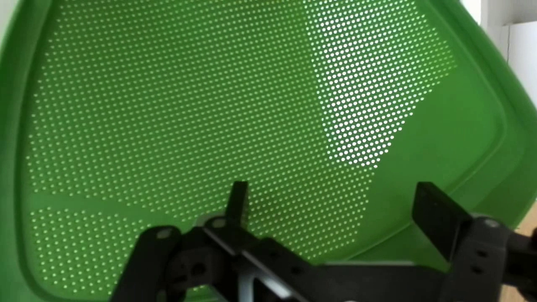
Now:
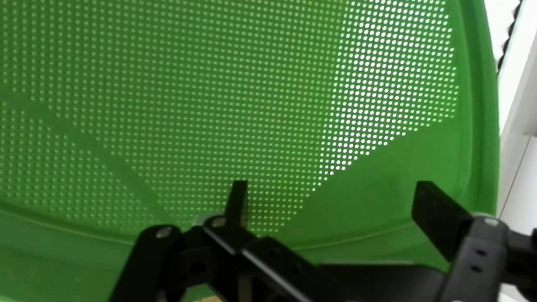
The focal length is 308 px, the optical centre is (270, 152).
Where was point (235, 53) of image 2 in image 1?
[240, 93]
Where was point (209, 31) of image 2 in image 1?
[216, 86]
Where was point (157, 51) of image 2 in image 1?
[187, 117]
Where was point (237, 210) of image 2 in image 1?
on the gripper
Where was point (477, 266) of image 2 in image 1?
on the gripper
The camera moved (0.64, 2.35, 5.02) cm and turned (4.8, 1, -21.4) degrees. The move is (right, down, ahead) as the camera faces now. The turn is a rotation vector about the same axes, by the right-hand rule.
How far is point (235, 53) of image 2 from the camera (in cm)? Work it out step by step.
In image 1: (240, 93)
Lens distortion: small
With the camera's turn undone = (240, 93) rotated by (-4.8, -1, 21.4) degrees = (254, 111)
Parallax in y = 111 - 53 = 58 px
Pixels from centre = 111 - 152 = -41 px
Depth = (focal length × move down - pixels from centre × move ahead) / parallax = (308 × 2.35 - (-41) × 5.02) / 58 = (723.8 - (-205.82)) / 58 = 929.62 / 58 = 16.0 cm
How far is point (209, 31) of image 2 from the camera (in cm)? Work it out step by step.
In image 1: (216, 86)
Lens distortion: small
With the camera's turn undone = (216, 86) rotated by (-4.8, -1, 21.4) degrees = (234, 96)
Parallax in y = 96 - 31 = 65 px
Pixels from centre = 96 - 152 = -56 px
Depth = (focal length × move down - pixels from centre × move ahead) / parallax = (308 × 2.35 - (-56) × 5.02) / 65 = (723.8 - (-281.12)) / 65 = 1004.92 / 65 = 15.5 cm
